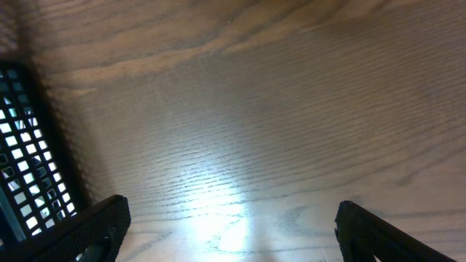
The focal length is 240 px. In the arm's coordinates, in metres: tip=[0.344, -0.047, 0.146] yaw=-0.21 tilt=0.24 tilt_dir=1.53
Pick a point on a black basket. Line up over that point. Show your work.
Black basket: at (42, 199)
Going straight down, the gripper lands at: (237, 134)
Offset right in the picture ≈ -0.184 m
Offset up in the picture ≈ -0.054 m
Picture right, in the arm's axes = (cos(yaw), sin(yaw)) = (cos(-0.21), sin(-0.21)) = (0.978, -0.208)
Picture up, in the arm's axes = (-sin(yaw), cos(yaw)) = (0.208, 0.978)
Move = offset right × picture right + offset up × picture up = -0.184 × (0.978, -0.208) + (-0.054) × (0.208, 0.978) = (-0.191, -0.015) m
Goal = tip + move = (0.344, -0.047) + (-0.191, -0.015) = (0.153, -0.062) m
Length of the move = √((-0.191)² + (-0.015)²) = 0.192 m
Lined up before moving (within 0.02 m)? 0.192 ≥ 0.02, so no
